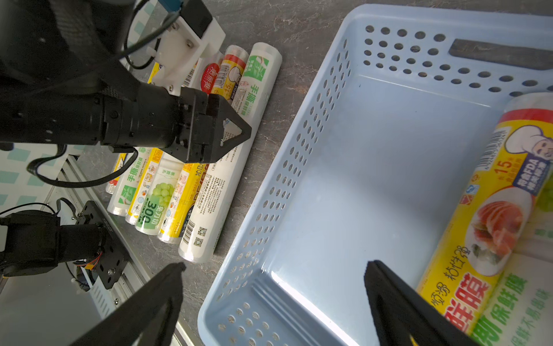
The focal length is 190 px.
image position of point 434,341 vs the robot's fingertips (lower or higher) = lower
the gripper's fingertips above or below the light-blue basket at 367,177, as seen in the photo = below
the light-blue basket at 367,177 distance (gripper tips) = 18 centimeters
